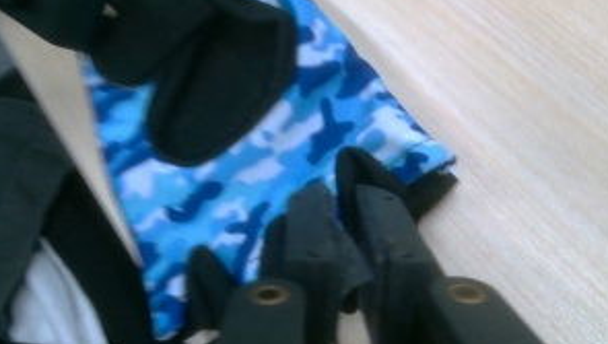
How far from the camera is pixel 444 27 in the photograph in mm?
156

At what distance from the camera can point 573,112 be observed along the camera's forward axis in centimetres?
13.8

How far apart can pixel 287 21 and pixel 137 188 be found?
0.221ft

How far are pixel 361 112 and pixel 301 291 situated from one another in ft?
0.170

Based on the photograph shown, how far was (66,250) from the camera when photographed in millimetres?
242

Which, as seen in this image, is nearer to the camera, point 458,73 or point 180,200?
point 180,200

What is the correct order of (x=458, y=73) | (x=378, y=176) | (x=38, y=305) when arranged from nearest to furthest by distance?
(x=378, y=176), (x=458, y=73), (x=38, y=305)

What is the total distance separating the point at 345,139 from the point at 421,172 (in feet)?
0.065

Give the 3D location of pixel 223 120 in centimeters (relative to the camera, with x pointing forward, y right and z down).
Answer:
(11.9, -2.1, -1.4)

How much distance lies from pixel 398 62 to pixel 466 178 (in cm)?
4.6

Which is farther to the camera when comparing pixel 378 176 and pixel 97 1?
pixel 97 1

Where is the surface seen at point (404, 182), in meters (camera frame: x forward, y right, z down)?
(0.099, 0.022, 0.002)

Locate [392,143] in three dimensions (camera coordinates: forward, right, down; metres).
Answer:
(0.099, 0.019, -0.006)

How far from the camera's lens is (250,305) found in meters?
0.064

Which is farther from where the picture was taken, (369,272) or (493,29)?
(493,29)

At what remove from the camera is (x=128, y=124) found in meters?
0.145

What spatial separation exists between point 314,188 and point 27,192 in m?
0.228

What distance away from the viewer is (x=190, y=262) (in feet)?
0.356

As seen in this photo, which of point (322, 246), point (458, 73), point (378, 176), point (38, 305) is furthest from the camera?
point (38, 305)

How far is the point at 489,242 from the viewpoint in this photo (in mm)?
129

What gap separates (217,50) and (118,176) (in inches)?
2.17

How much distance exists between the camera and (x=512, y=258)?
0.126 meters

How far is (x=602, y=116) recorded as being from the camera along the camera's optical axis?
0.136 m
